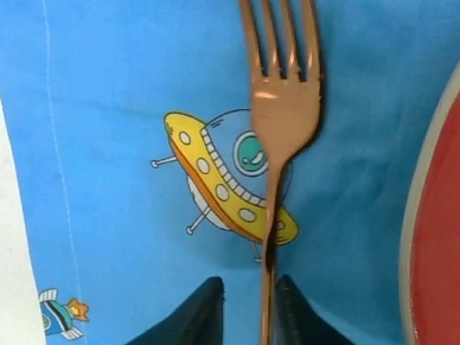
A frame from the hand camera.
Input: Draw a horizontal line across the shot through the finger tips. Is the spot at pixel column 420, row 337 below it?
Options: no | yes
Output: yes
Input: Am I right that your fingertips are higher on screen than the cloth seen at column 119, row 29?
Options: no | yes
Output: no
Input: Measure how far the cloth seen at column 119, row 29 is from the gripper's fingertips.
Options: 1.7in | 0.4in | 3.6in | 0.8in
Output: 3.6in
